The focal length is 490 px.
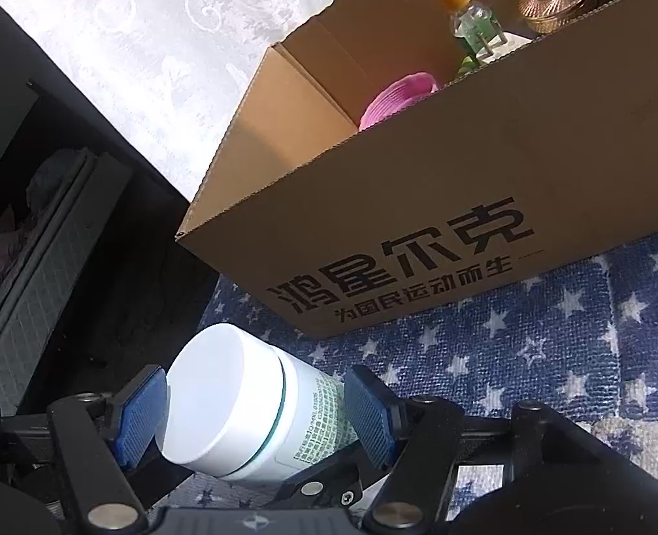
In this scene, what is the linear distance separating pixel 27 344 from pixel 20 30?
158.5cm

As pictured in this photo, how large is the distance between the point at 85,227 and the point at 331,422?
6.678 feet

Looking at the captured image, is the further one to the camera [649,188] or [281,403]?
[649,188]

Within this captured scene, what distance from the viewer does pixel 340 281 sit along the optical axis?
0.240 m

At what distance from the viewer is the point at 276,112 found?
0.328 metres

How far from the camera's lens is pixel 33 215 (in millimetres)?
2042

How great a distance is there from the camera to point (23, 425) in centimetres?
8.0

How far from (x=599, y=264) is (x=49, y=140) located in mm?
2548

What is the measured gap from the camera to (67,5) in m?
0.397

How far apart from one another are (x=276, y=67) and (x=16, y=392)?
1.671m

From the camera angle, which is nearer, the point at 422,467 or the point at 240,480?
the point at 422,467

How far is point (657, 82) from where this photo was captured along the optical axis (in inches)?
4.89

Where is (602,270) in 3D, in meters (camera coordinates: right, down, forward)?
(0.122, 0.002, 0.191)

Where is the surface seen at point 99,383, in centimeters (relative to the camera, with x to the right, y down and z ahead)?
(-86.1, 44.9, 167.4)

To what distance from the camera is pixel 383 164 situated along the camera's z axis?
0.176m

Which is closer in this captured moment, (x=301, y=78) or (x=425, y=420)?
(x=425, y=420)

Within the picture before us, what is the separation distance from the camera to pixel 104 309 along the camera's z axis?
76.06 inches

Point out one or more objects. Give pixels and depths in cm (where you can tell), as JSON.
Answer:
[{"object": "dropper bottle", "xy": [462, 9], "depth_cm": 27.2}, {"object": "pink lid", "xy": [397, 104]}, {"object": "mattress", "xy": [31, 309], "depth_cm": 160.2}]
